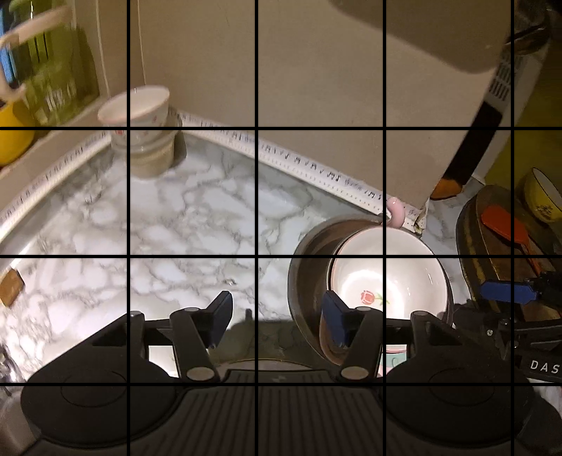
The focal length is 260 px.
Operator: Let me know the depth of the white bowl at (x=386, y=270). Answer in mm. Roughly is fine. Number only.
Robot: 251
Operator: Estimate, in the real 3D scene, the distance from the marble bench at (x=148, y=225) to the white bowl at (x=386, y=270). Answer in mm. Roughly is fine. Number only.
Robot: 302
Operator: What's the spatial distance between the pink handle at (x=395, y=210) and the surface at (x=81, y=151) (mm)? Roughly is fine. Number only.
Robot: 458
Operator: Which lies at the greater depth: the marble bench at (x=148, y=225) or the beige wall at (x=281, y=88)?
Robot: marble bench
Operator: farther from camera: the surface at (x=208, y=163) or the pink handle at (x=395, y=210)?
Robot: surface at (x=208, y=163)
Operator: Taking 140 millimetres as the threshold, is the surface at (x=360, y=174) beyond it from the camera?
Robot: Yes
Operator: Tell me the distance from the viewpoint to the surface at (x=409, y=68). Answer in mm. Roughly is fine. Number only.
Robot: 195
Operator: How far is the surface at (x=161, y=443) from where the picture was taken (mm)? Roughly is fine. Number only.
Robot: 34
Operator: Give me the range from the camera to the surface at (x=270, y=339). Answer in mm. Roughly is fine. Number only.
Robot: 257
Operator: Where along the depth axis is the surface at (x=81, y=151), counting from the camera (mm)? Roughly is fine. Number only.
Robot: 319
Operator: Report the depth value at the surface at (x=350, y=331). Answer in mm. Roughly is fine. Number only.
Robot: 102
